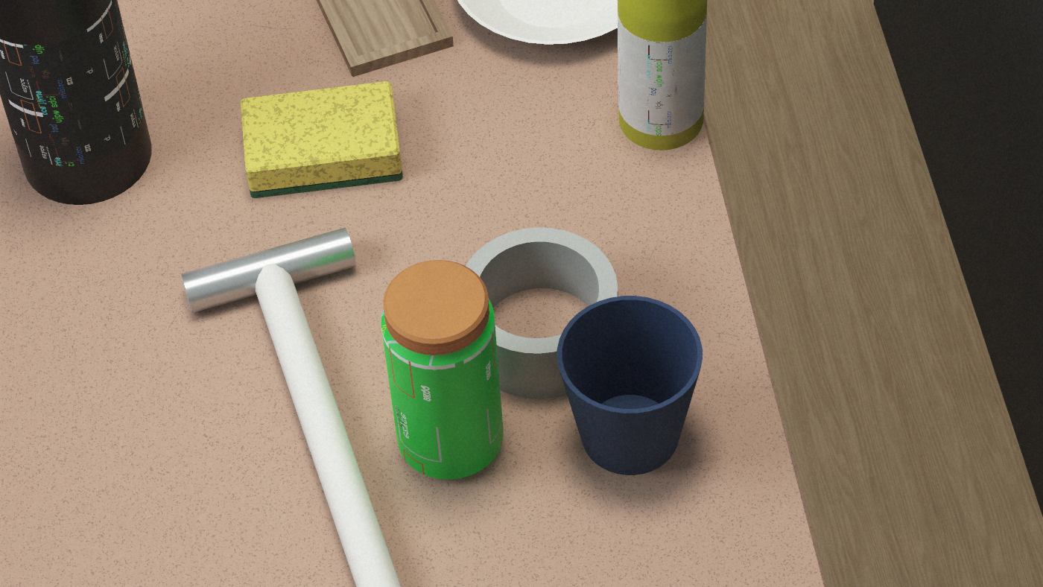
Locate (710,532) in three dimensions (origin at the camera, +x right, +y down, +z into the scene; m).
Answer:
(0.113, 0.143, 1.472)

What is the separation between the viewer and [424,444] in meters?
1.470

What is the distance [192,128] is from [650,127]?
0.314m

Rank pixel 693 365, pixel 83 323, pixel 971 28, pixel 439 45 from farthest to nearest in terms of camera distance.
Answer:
1. pixel 971 28
2. pixel 439 45
3. pixel 83 323
4. pixel 693 365

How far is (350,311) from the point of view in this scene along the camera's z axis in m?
1.584

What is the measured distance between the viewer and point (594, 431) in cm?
146.1

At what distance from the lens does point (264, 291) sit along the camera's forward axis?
1568 millimetres

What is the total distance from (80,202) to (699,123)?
0.418 m

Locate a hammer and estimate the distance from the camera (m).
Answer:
(307, 380), 1.521 m

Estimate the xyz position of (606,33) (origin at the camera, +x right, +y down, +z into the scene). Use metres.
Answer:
(0.058, -0.180, 1.696)

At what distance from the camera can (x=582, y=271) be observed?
155.6 centimetres

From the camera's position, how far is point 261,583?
146.2cm

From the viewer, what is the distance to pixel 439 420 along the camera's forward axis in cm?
144.5

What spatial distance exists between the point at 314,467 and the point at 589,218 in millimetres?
258

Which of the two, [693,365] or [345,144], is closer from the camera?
[693,365]

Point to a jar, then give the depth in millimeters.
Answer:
(442,369), 1405 millimeters

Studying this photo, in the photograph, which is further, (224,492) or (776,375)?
(776,375)

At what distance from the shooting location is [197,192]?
1650 mm

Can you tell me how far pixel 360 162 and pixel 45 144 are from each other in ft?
0.676
